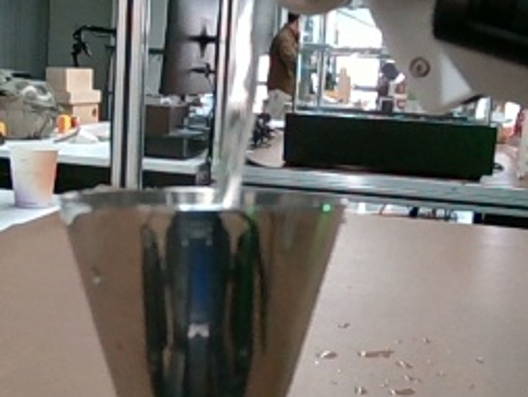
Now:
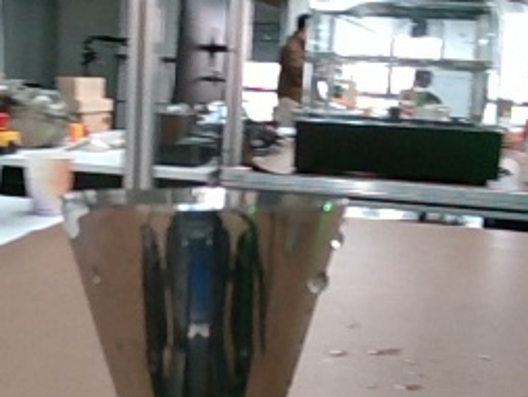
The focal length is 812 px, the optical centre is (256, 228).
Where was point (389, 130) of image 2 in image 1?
[382, 124]
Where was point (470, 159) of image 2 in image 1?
[464, 154]
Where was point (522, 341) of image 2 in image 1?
[518, 342]
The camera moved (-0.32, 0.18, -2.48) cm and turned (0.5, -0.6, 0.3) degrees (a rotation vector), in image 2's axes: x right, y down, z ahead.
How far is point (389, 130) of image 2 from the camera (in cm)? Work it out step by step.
In image 1: (382, 124)
Lens distortion: small
Without the rotation = (382, 124) rotated by (-0.5, 0.6, -0.3) degrees = (390, 130)
Disparity in x = 390 − 389 = 1 px, too small to triangulate
Depth ≈ 190.3 cm
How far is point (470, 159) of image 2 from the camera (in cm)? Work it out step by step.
In image 1: (464, 154)
Lens distortion: small
Without the rotation = (464, 154) rotated by (-0.5, 0.6, -0.3) degrees = (473, 160)
Disparity in x = 473 − 470 = 3 px, too small to triangulate
Depth ≈ 191.8 cm
